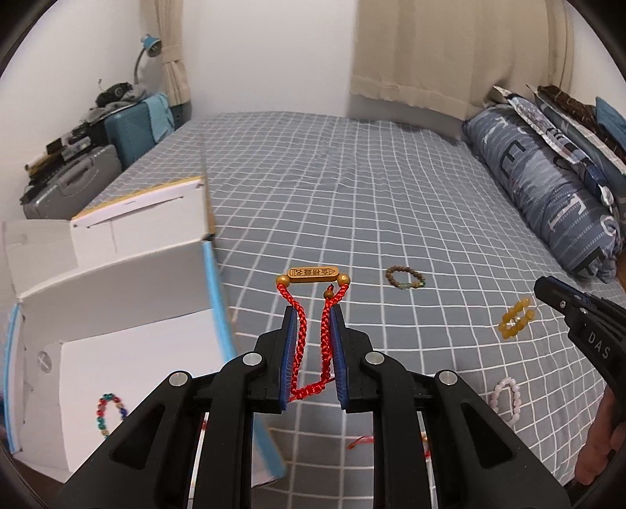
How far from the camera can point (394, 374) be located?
67 mm

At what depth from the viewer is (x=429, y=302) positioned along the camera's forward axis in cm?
33.6

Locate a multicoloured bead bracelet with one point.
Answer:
(109, 411)

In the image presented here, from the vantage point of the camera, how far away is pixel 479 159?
82.7 centimetres

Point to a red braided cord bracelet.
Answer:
(310,309)

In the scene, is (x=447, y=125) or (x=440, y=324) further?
(x=447, y=125)

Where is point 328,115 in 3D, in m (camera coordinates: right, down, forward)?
(0.081, -0.661, 0.986)

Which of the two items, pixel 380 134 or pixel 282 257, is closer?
pixel 282 257

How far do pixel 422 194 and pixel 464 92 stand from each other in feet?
1.98

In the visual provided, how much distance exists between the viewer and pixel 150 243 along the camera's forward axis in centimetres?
39.6

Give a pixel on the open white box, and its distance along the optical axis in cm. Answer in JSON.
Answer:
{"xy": [117, 281], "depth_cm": 21.1}

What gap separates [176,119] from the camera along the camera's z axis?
96.8 cm

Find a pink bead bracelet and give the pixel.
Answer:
(507, 399)

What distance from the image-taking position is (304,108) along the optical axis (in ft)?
3.24

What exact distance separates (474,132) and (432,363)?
106.4 cm

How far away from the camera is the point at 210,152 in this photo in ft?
2.50

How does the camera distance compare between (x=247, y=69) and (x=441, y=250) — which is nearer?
(x=441, y=250)

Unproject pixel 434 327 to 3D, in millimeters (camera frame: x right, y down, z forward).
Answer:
(175, 100, 301)

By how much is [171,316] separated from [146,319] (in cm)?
4.0

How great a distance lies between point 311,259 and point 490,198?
0.70 meters

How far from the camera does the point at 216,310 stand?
0.596ft

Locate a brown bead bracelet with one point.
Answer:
[405,277]
